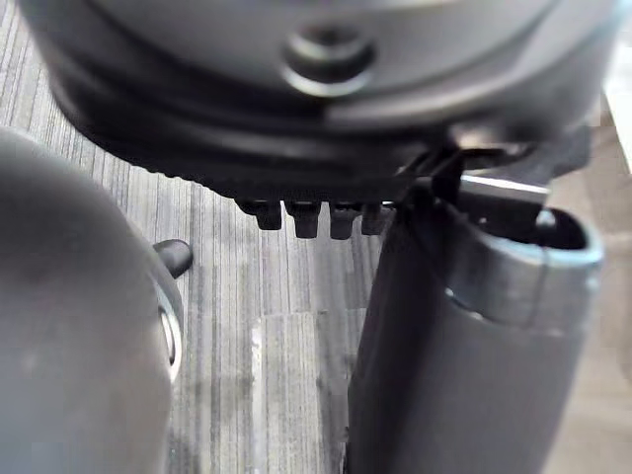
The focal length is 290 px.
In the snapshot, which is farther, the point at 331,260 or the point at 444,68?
the point at 331,260

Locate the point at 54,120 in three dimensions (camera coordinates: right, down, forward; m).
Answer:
(-0.505, -0.245, 0.531)

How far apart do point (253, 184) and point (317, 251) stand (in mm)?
570

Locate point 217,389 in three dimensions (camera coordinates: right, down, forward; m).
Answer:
(-0.207, 0.252, 0.546)

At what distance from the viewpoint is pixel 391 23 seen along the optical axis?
0.036 m

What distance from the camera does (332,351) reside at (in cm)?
61.7

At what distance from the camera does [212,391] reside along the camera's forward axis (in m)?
0.543

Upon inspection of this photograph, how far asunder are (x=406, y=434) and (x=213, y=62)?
70mm

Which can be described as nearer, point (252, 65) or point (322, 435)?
point (252, 65)

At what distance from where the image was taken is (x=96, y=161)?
1.767 feet

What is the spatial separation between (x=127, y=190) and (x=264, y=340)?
0.381m

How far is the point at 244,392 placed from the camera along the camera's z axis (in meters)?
0.559

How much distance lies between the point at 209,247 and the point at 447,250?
0.584m

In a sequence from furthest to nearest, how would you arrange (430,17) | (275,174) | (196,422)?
(196,422), (275,174), (430,17)

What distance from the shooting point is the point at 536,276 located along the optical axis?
4.3 centimetres

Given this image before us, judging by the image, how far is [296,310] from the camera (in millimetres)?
607

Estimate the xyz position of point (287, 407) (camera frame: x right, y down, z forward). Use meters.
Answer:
(-0.082, 0.301, 0.577)

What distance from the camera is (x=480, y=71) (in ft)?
0.132

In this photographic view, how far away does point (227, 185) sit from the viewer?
7.2 cm

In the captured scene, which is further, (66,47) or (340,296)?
(340,296)

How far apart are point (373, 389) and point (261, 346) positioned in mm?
556

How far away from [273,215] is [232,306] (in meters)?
0.502

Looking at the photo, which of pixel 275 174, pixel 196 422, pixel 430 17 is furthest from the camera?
pixel 196 422
